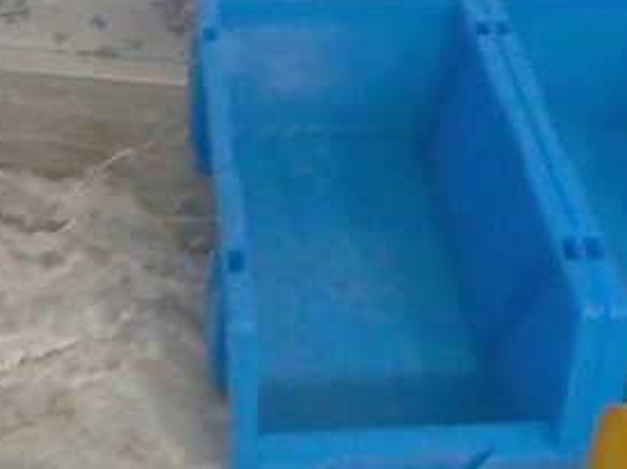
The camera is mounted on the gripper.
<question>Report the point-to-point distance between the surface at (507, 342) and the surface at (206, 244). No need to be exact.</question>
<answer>about 17 cm</answer>
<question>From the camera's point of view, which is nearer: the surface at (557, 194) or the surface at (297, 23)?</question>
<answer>the surface at (557, 194)</answer>
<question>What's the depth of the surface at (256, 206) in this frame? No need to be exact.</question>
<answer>about 53 cm</answer>
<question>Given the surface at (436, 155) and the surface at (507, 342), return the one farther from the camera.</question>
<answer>the surface at (436, 155)</answer>
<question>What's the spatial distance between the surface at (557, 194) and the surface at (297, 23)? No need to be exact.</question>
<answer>about 16 cm</answer>
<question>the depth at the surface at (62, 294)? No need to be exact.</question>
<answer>about 48 cm</answer>
